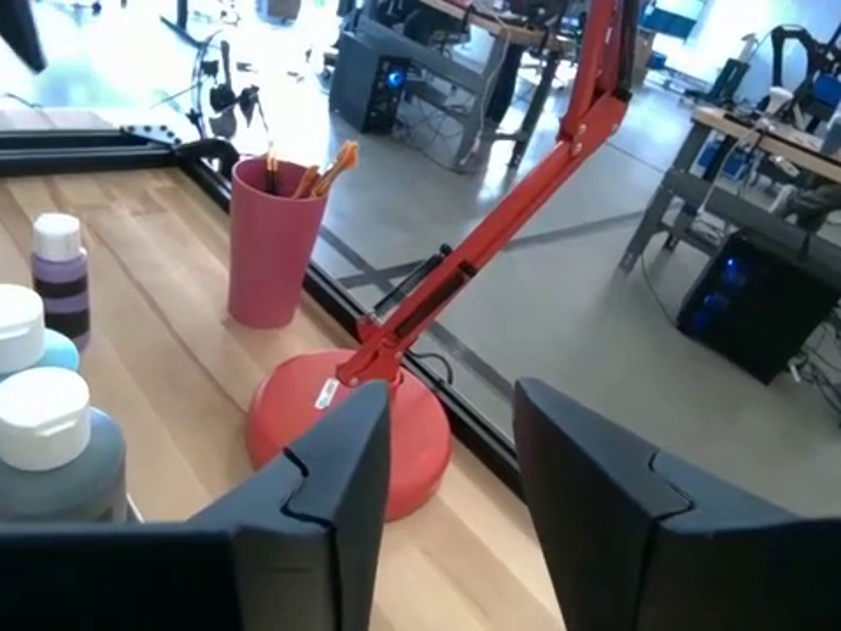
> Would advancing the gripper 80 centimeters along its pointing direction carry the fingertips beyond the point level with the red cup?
Yes
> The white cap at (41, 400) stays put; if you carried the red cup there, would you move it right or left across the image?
Left
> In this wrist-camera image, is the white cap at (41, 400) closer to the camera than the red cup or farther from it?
Closer
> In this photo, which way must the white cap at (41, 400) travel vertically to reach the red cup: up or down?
Up
